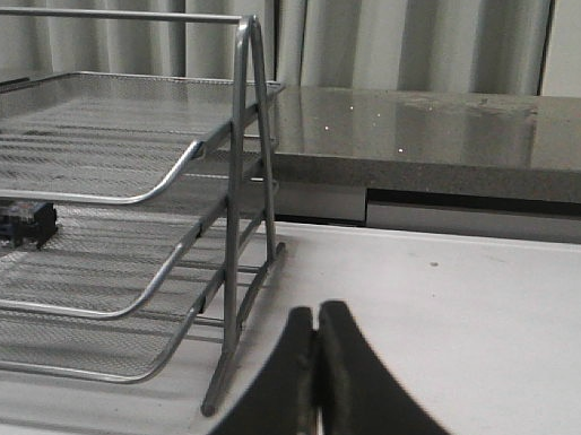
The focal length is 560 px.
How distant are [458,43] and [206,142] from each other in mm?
1106

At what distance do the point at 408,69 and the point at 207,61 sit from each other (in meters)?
0.50

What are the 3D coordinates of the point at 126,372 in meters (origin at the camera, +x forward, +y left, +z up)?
(0.373, 0.106, -0.100)

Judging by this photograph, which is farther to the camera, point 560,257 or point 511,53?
point 511,53

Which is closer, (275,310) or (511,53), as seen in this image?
(275,310)

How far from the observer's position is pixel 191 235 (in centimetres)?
36.5

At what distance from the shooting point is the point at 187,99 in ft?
2.16

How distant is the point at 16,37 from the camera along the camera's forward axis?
140.8cm

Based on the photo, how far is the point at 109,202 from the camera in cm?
33.5

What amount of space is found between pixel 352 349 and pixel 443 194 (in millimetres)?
630

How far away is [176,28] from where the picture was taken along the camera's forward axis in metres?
1.37

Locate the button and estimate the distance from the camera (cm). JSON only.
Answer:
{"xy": [6, 220], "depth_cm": 40.7}

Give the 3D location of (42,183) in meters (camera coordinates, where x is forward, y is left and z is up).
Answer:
(0.362, 0.157, 0.022)

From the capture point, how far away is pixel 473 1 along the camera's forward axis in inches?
48.72

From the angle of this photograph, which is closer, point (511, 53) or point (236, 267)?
point (236, 267)

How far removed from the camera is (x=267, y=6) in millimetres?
1315

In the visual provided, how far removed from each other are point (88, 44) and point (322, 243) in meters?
1.02

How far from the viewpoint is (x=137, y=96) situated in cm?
66.7
